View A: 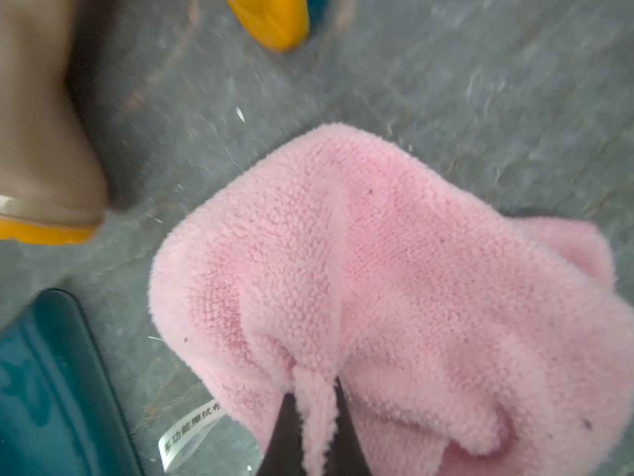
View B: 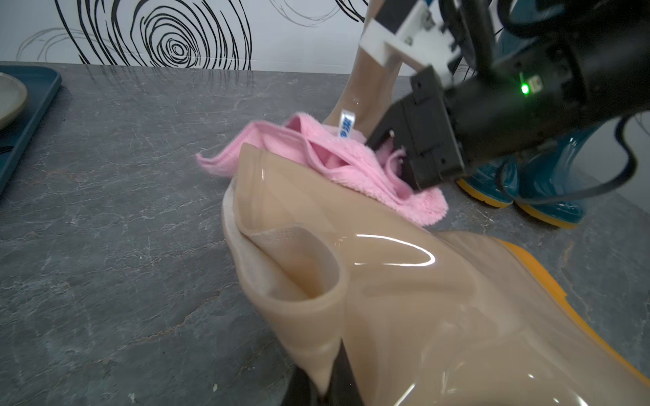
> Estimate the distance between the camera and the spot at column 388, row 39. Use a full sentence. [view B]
Relative to the camera, the spot at column 388, row 39 sits at a depth of 17.5 centimeters.
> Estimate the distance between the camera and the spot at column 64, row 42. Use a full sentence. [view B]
The z-distance from the camera to the spot at column 64, row 42 is 40.7 centimeters.
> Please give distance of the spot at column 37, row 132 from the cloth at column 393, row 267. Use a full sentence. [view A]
The actual distance between the spot at column 37, row 132 and the cloth at column 393, row 267 is close to 20.0 centimeters.
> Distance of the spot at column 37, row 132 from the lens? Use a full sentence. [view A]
Measured from the camera, the spot at column 37, row 132 is 14.4 centimeters away.
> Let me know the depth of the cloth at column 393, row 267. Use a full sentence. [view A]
From the lens, the cloth at column 393, row 267 is about 10.9 centimeters away.
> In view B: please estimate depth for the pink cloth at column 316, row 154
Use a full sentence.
By my estimate, the pink cloth at column 316, row 154 is 17.3 centimeters from the camera.
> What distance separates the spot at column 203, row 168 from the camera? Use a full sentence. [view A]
The estimated depth of the spot at column 203, row 168 from the camera is 18.2 centimeters.
